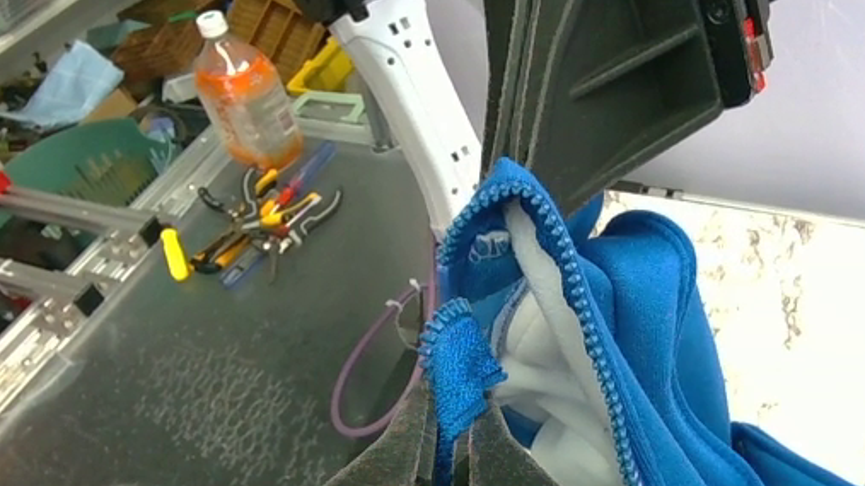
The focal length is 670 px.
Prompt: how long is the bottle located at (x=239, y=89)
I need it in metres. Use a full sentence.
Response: Measured end to end, the bottle located at (x=239, y=89) is approximately 0.202 m.

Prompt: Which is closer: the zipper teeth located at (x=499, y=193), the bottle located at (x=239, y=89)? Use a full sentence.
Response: The nearer to the camera, of the zipper teeth located at (x=499, y=193) and the bottle located at (x=239, y=89), is the zipper teeth.

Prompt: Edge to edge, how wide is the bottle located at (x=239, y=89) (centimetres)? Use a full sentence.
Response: The bottle located at (x=239, y=89) has a width of 10.0 cm.

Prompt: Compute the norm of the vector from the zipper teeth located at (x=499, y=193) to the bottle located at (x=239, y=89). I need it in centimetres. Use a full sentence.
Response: Going straight from the zipper teeth located at (x=499, y=193) to the bottle located at (x=239, y=89) covers 75.9 cm.

